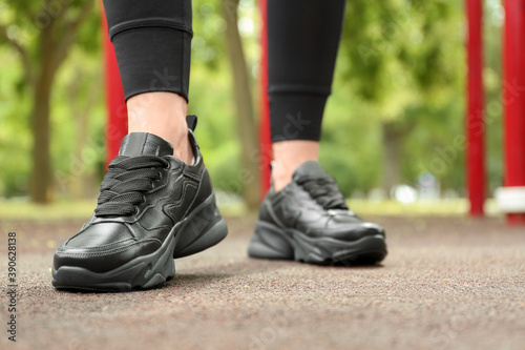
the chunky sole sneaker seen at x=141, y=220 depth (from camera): 41.0 inches
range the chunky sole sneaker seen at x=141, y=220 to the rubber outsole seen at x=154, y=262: 2.0 inches
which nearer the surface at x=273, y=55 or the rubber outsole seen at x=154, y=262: the rubber outsole seen at x=154, y=262
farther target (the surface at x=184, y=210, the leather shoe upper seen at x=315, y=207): the leather shoe upper seen at x=315, y=207
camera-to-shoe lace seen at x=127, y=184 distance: 41.0 inches
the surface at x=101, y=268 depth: 38.8 inches
